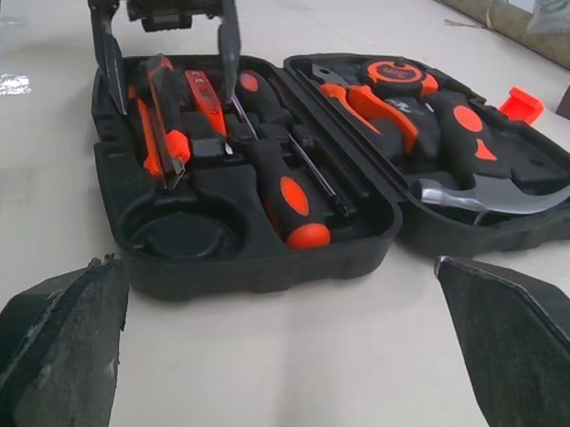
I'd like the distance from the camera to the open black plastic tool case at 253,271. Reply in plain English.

0.192 meters or so.

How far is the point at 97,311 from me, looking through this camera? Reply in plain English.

0.077 meters from the camera.

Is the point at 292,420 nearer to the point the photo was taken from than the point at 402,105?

Yes

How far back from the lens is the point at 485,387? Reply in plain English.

Maybe 0.084 meters.

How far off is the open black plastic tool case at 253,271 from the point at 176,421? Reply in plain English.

That's roughly 0.066 meters.

